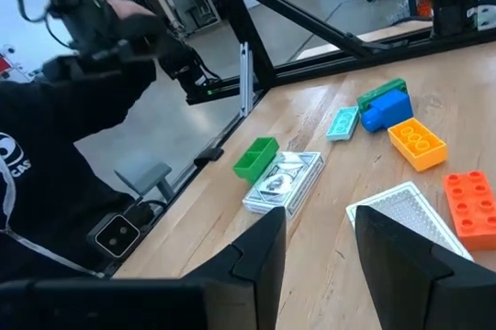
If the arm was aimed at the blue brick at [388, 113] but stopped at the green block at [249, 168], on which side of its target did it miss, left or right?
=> left
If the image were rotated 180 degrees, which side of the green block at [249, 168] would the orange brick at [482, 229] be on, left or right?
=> left
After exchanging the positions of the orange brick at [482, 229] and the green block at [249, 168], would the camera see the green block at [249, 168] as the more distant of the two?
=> no
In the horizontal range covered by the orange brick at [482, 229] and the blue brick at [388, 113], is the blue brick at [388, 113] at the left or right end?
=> left
